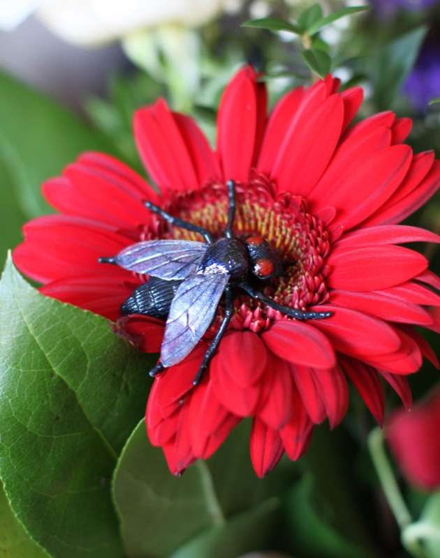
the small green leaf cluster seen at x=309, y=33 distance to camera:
26.6 cm
